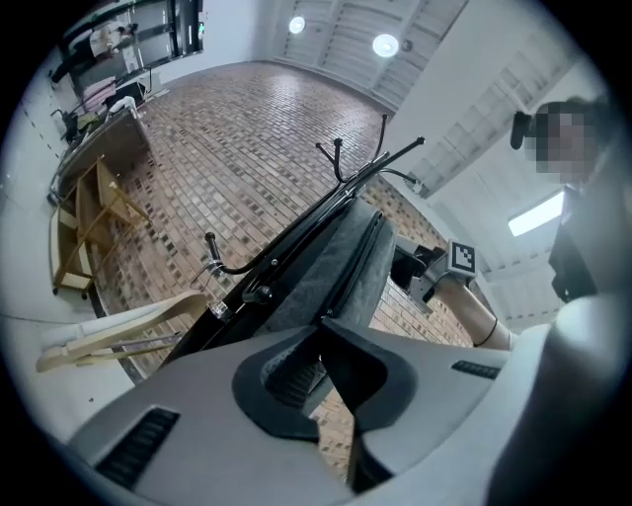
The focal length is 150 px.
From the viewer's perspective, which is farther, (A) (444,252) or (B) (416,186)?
(B) (416,186)

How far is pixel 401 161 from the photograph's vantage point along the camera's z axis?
1.14 metres

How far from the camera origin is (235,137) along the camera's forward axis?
3.401 ft

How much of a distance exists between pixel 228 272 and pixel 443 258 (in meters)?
0.39

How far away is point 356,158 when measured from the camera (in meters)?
1.31

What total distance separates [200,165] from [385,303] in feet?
5.47

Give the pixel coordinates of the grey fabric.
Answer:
[341,261]

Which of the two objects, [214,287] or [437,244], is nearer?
[214,287]

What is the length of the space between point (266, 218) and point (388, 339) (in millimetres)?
914

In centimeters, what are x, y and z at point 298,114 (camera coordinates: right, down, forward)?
(-22.5, -162.9, 138.6)

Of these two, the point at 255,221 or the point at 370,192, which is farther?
the point at 370,192

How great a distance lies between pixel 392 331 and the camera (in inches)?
32.83

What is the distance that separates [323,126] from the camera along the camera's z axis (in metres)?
1.39

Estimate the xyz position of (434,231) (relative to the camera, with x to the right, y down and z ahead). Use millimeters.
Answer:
(1178, -199, 1266)

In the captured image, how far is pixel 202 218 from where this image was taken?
775mm

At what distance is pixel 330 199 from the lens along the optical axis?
0.34 m

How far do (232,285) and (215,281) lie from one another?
98mm

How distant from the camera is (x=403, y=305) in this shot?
0.91 meters
